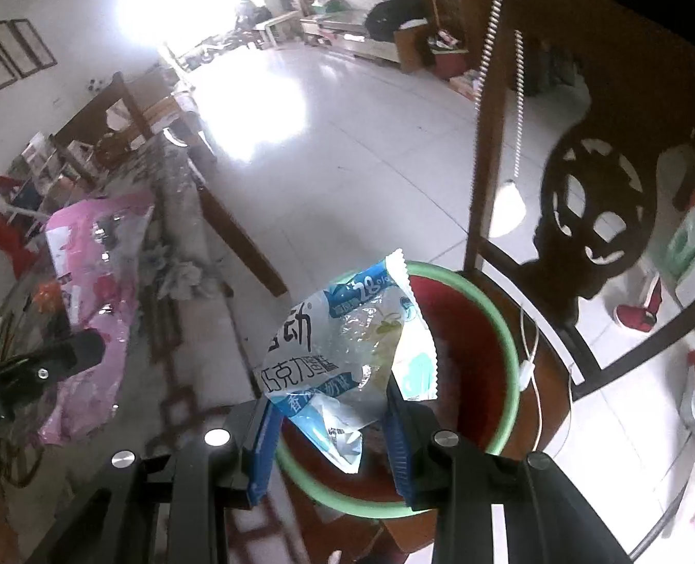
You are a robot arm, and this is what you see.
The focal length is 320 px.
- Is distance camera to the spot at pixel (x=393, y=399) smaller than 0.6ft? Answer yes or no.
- yes
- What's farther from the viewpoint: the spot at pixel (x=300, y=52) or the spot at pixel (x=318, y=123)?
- Probably the spot at pixel (x=300, y=52).
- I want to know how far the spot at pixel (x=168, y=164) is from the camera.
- It's about 1.6ft away.
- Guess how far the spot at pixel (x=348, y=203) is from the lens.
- The spot at pixel (x=348, y=203) sits about 4.5ft away.
